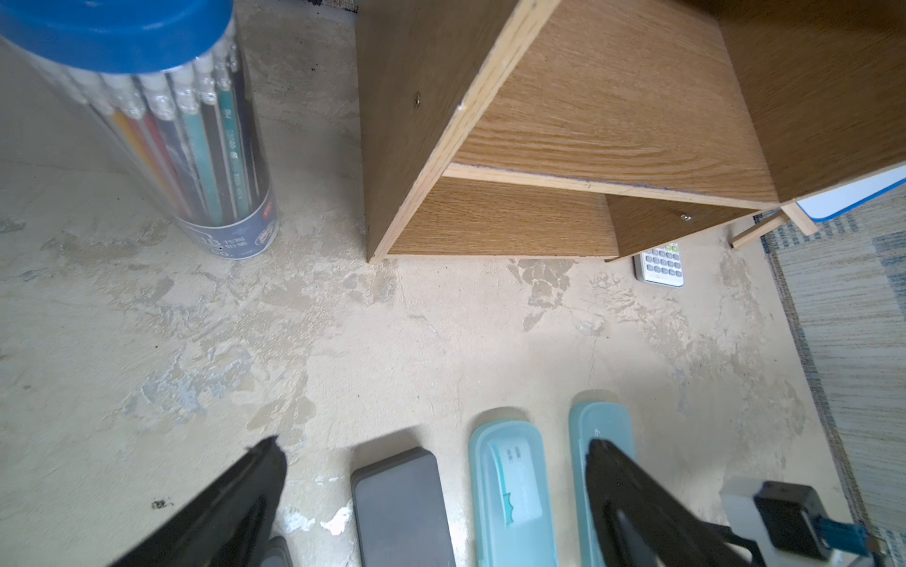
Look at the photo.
is the teal case at pixel (511, 544) more right than the gripper fingers -> Yes
How far laterally do the gripper fingers have to travel to be aligned with the blue lid at pixel (108, 36)? (Unit: centimeters) Round it. -> Left by 9cm
you need to point at the blue lid at pixel (108, 36) - up or down in your camera picture? -> Up
How far must you still advance to be level with the teal case at pixel (511, 544)? (Unit: centimeters) Round it. -> 8cm
What is the depth gap between the gripper fingertips and the blue lid at pixel (108, 36), along the approach direction only? (Unit: centimeters) Round it. -> 4cm
Up or down relative to the camera picture to get the arm pointing at the teal case at pixel (511, 544)? -> Down
